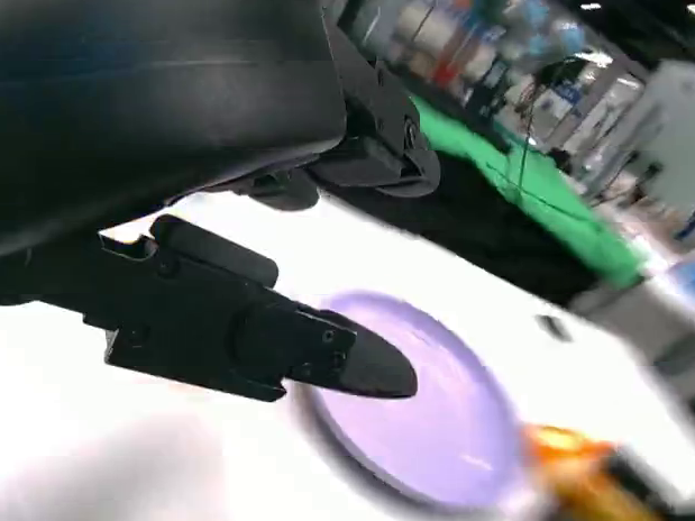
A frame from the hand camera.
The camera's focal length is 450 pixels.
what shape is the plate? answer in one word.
round
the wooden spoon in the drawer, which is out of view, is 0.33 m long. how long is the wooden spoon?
0.33 m
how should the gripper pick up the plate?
pinch it gently by the rim and keep it level as you lift.
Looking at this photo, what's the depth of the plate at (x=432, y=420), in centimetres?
34.1 centimeters
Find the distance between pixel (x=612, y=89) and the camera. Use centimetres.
476.2 centimeters
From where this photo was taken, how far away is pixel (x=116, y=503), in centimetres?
20.3 centimeters
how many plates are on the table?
there is one plate on the table.
